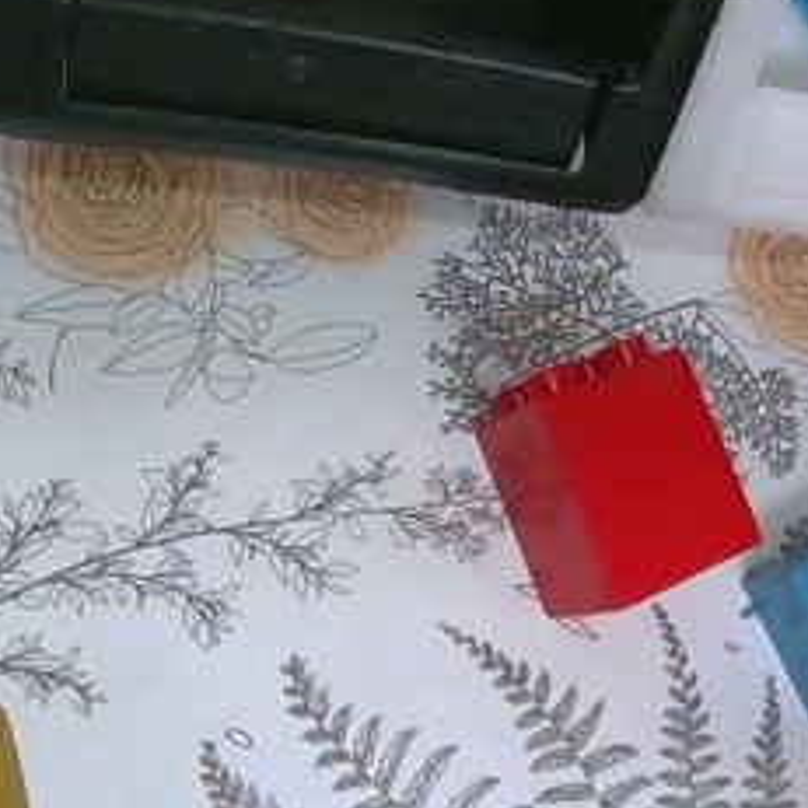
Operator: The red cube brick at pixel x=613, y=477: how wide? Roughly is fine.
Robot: 43 mm
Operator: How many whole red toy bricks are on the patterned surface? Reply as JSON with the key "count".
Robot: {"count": 1}
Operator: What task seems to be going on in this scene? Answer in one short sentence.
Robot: A robot or hand-held gripper seems to be picking up or sorting toy bricks.
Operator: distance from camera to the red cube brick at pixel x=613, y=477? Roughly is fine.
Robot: 236 mm
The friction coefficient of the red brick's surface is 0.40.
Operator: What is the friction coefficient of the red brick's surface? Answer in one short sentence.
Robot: The red brick's surface has a friction coefficient of 0.40.
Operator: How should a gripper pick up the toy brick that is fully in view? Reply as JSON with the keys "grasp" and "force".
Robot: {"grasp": "close the jaws on two opposite flat sides, clear of the studs", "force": "gentle but firm"}
